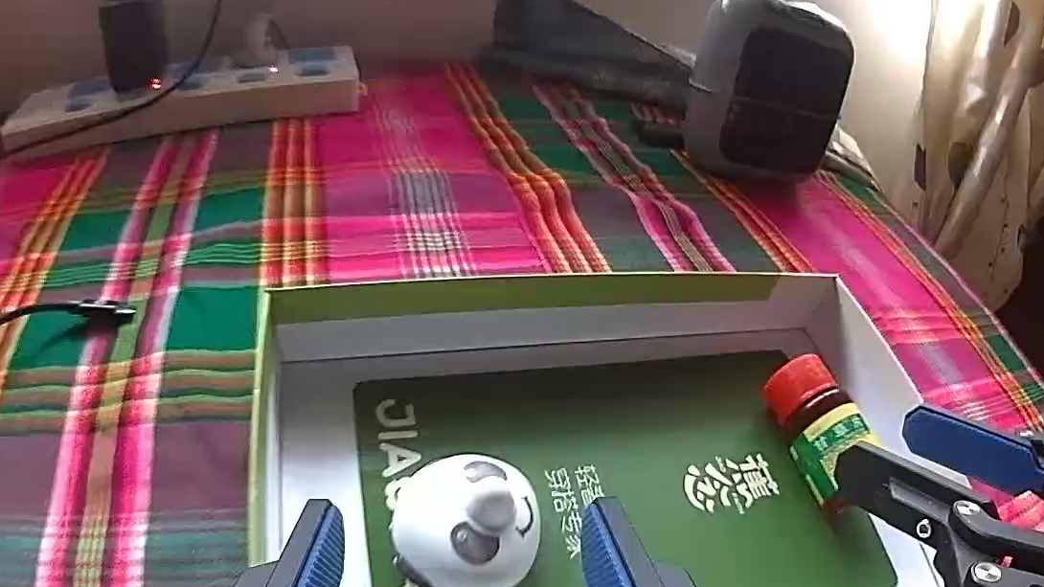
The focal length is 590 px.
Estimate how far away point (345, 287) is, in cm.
19.0
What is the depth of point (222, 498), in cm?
17.1
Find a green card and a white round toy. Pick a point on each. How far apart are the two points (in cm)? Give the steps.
Green card: at (680, 438), depth ≈ 20.4 cm
White round toy: at (467, 515), depth ≈ 15.2 cm
Difference across the image ≈ 7.9 cm
Depth difference = 20.4 − 15.2 = 5.2 cm
Distance = √(difference across the image² + depth difference²) = √(7.9² + 5.2²) = 9.5 cm
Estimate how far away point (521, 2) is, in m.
0.415
